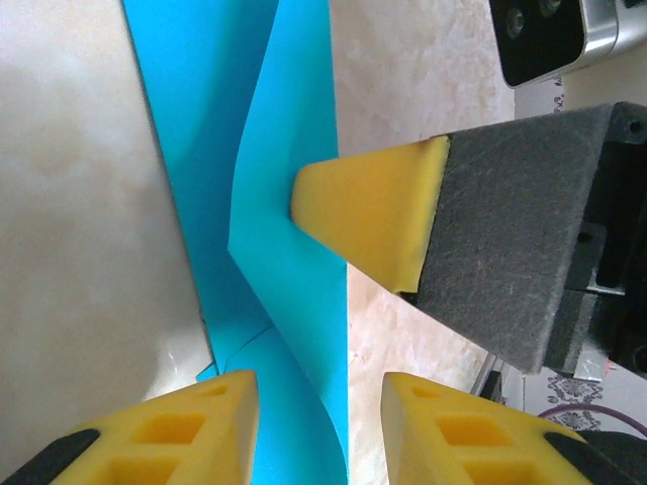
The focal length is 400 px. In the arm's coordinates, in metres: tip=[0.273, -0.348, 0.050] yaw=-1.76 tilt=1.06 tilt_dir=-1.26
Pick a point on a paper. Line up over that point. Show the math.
Paper: at (293, 121)
Spot straight below the gripper: (219, 365)
Offset right in the image ≈ 0.017 m
Offset up in the image ≈ 0.070 m
Image right, in the arm's axes = (cos(yaw), sin(yaw)) = (cos(-1.76), sin(-1.76)) = (-0.188, -0.982)
Image up, in the arm's axes = (-sin(yaw), cos(yaw)) = (0.982, -0.188)
Move = offset right · image right + offset up · image up = 0.017 · (-0.188, -0.982) + 0.070 · (0.982, -0.188) = (0.066, -0.030) m
New position = tip + move = (0.273, -0.348) + (0.066, -0.030) = (0.339, -0.378) m
Distance to move = √(0.066² + (-0.030)²) = 0.072 m
Lined up to begin with (within 0.02 m)? 0.072 ≥ 0.02, so no
